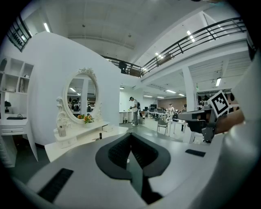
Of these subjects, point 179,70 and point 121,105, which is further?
point 121,105

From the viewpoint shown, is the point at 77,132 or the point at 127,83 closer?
the point at 77,132

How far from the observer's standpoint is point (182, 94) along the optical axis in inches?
173.79

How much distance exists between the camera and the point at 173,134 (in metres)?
2.524

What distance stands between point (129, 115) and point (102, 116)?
3.459 m

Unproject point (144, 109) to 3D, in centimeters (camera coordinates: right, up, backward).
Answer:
(119.3, -44.6, -480.9)

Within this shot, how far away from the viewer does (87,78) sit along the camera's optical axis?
76.7 cm

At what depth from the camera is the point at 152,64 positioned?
318.0cm

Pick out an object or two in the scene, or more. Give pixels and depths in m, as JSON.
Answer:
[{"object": "tiny post", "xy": [101, 135], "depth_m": 0.582}]

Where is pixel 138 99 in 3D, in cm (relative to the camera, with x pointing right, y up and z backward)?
(67.1, 30.3, -484.3)

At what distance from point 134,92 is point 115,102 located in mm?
3619

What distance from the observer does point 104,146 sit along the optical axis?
0.061 meters

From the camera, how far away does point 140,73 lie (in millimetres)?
3714

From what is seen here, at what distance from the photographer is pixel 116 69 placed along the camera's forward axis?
54.40 inches

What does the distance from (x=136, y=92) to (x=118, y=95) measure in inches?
139.46

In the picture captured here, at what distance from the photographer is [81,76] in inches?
24.30

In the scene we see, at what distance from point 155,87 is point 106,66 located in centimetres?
369.5

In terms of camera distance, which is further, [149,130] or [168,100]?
[168,100]
